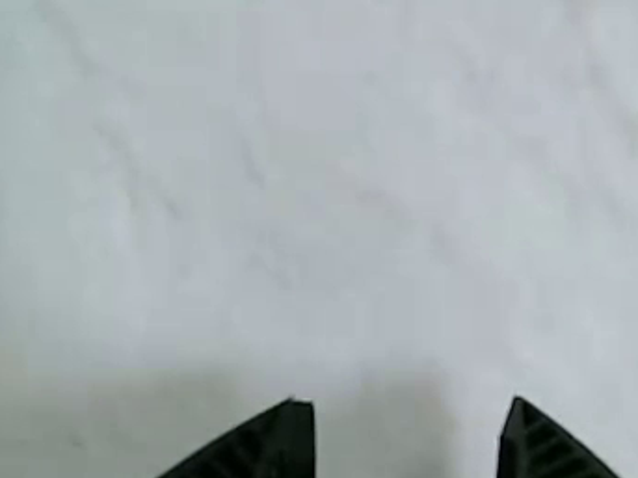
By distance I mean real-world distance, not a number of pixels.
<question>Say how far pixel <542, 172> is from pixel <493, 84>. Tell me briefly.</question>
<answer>18 millimetres or so.</answer>
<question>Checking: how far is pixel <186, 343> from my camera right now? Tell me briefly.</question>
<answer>Depth: 146 millimetres.</answer>
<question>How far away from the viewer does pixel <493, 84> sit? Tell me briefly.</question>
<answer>It's about 150 millimetres away.</answer>
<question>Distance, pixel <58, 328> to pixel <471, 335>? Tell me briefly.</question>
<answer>I get 72 millimetres.</answer>
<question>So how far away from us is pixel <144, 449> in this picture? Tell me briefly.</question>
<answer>It's about 143 millimetres away.</answer>
